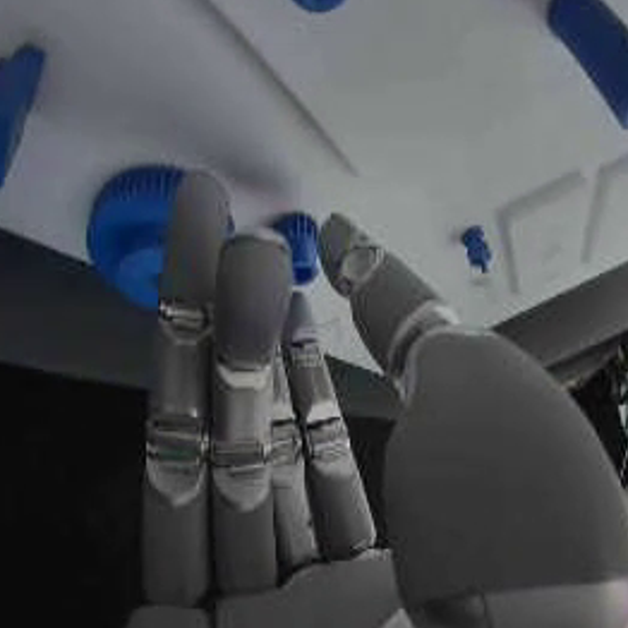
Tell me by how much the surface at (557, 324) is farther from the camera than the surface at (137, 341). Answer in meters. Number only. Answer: 0.14
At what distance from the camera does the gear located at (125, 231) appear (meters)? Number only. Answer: 0.11
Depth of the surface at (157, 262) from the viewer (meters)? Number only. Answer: 0.12
